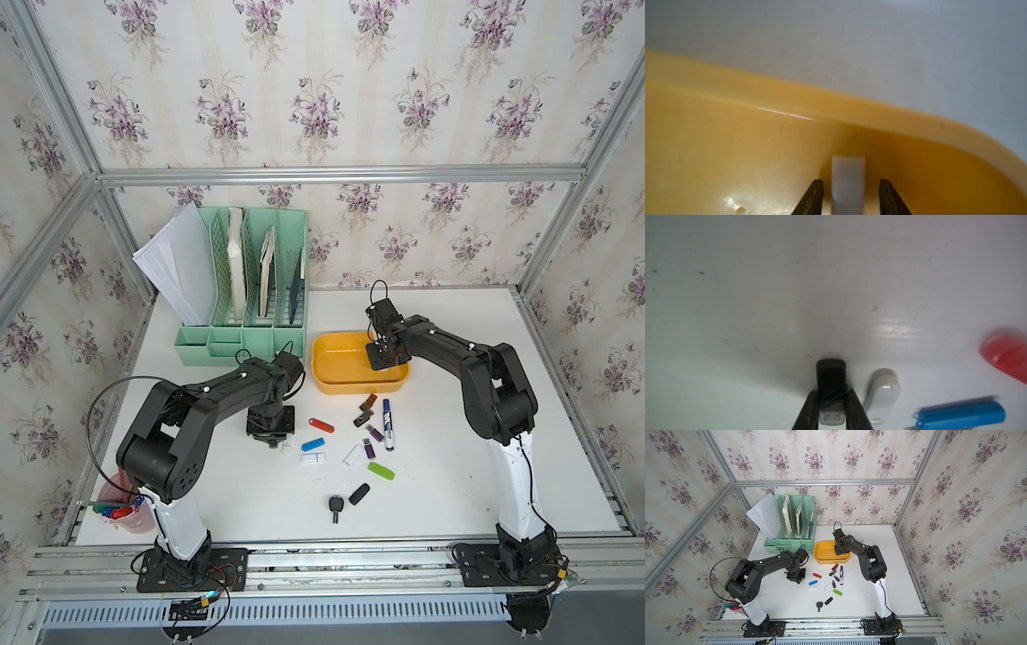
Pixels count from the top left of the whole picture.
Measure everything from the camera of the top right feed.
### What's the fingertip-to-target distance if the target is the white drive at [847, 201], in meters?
About 0.007 meters.

